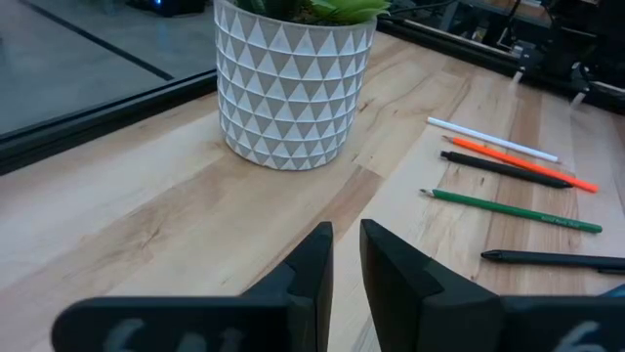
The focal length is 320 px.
Relative to the gripper, the green pencil seen at (437, 194) is on the right.
The green pencil seen at (437, 194) appears at a camera distance of 11.6 in.
From where the picture was taken, the black pen seen at (513, 171) is about 13.5 in away.
Centering the tool tip on the black pen seen at (513, 171) calls for a sideways translation of 8.1 in to the right.
